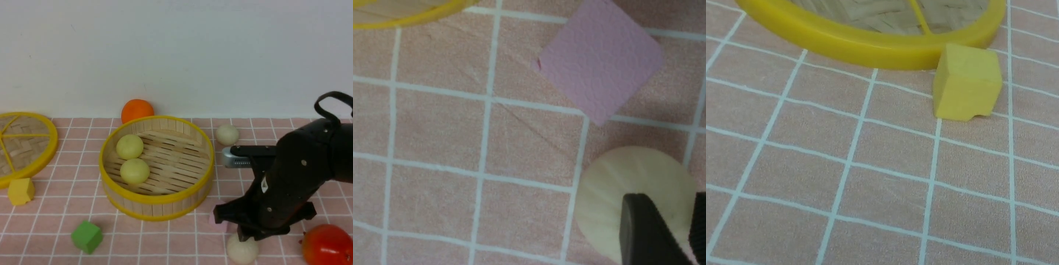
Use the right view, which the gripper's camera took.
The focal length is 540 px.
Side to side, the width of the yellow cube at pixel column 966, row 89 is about 4.4cm.
